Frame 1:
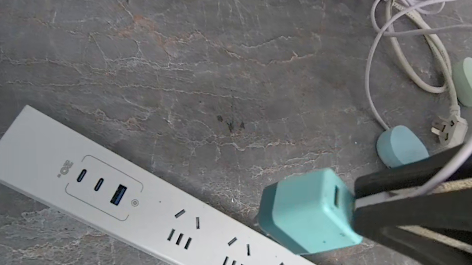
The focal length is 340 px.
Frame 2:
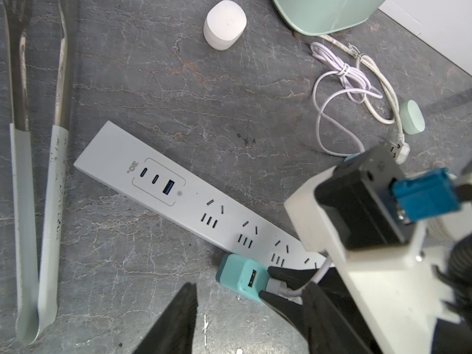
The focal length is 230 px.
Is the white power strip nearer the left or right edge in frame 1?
Left.

